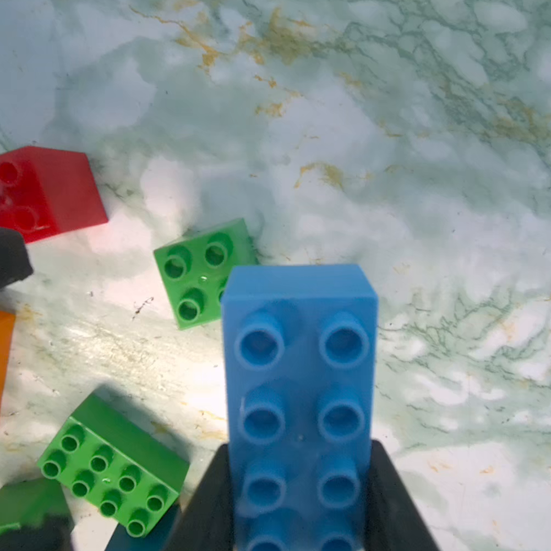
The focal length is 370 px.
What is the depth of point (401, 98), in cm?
16.9
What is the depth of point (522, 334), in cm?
18.8
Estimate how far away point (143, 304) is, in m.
0.185
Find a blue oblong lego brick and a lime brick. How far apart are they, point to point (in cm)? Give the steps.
Blue oblong lego brick: pixel (302, 381), depth ≈ 7.7 cm
Lime brick: pixel (104, 457), depth ≈ 17.2 cm
Offset across the image ≈ 10.9 cm
Depth offset = 17.2 - 7.7 = 9.5 cm
Total distance = √(offset across the image² + depth offset²) = √(10.9² + 9.5²) = 14.5 cm
